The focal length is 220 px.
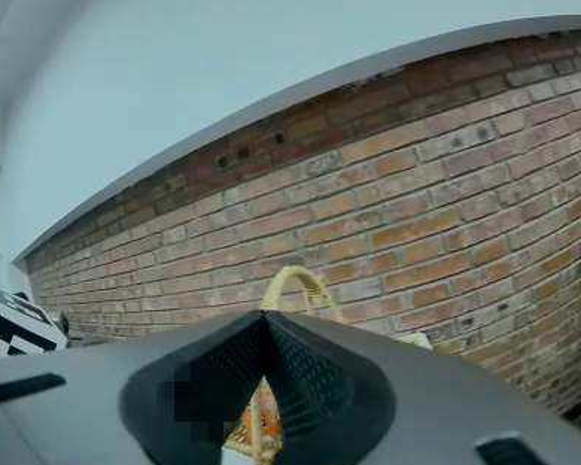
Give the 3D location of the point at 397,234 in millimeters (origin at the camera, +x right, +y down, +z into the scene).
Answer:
(271, 10, 557)

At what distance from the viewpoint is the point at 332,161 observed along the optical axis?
577mm

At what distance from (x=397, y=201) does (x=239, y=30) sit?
621mm

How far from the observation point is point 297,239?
624mm

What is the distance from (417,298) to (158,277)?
0.849 meters

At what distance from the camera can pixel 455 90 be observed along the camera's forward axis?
1.541 ft

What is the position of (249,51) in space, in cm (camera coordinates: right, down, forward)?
(-9.6, -45.4, 45.4)

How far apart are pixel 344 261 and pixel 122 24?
125.5cm

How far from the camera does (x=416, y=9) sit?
0.347 m

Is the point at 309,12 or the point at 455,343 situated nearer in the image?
the point at 309,12

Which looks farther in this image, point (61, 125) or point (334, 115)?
point (61, 125)

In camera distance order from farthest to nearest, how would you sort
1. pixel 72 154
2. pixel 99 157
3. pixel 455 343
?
pixel 72 154
pixel 99 157
pixel 455 343

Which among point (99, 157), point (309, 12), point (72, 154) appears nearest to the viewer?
point (309, 12)

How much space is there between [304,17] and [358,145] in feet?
1.177

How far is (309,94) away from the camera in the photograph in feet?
1.658

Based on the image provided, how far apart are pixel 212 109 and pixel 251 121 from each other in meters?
0.111

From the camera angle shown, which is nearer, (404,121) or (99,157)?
(404,121)

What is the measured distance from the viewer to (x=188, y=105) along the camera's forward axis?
512mm

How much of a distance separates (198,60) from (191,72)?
0.135 ft

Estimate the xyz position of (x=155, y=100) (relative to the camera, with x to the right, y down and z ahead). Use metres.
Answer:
(-0.406, -0.391, 0.538)

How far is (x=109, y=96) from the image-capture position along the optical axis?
59.3 centimetres

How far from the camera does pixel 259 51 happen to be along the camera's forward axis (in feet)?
1.470

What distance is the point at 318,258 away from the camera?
0.615 m
